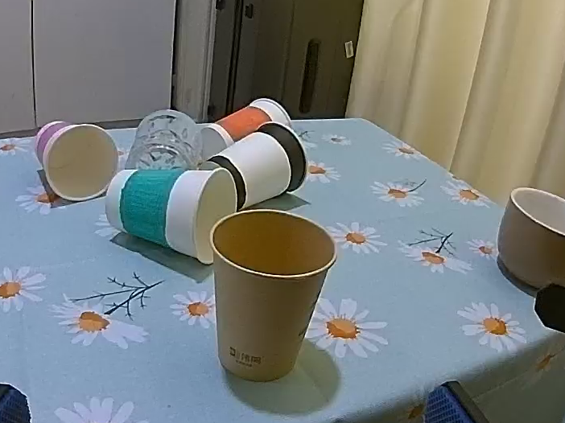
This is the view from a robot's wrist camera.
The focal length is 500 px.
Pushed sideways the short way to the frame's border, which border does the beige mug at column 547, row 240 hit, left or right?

Right

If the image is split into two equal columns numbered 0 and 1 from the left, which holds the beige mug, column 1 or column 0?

Column 1

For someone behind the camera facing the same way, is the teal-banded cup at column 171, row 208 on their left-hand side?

Yes

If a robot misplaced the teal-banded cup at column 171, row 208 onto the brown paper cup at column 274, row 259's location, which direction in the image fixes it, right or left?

Left

